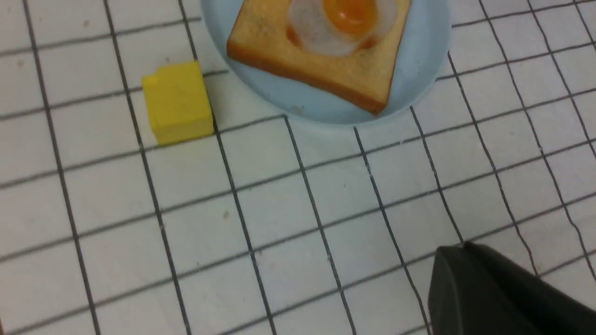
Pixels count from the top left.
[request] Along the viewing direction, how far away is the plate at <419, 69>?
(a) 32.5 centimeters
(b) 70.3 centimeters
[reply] a
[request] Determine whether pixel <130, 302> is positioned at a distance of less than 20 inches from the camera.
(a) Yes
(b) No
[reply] a
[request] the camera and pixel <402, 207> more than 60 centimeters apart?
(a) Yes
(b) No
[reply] b
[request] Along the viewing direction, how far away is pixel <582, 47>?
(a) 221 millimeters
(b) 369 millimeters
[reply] b
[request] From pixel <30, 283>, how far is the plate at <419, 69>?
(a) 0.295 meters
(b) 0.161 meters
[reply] a
